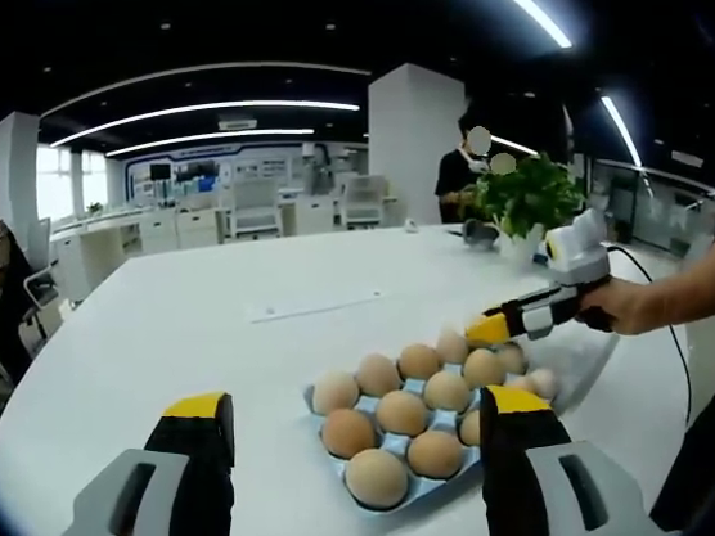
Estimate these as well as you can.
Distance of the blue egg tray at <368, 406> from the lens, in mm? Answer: 209 mm.
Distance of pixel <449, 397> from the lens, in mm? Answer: 201 mm.
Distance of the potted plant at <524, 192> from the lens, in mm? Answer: 612 mm.
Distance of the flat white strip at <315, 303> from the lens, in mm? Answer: 477 mm.
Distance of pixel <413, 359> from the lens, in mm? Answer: 254 mm.
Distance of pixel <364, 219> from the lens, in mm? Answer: 2849 mm.
